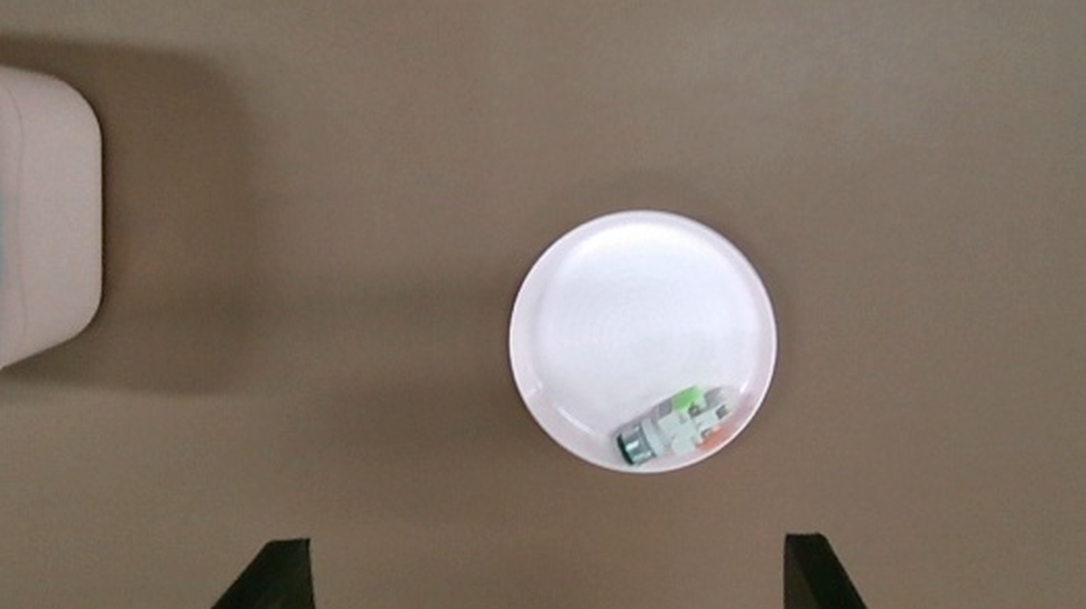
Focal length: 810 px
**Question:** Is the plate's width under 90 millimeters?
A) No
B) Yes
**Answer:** A) No

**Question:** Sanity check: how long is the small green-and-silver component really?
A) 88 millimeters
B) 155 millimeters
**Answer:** A) 88 millimeters

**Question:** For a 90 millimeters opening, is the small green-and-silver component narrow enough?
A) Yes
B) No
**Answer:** A) Yes

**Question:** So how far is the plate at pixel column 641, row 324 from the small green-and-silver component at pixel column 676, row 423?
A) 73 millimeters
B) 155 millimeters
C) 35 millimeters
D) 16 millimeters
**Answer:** A) 73 millimeters

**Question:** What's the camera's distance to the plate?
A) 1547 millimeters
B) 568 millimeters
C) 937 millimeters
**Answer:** B) 568 millimeters

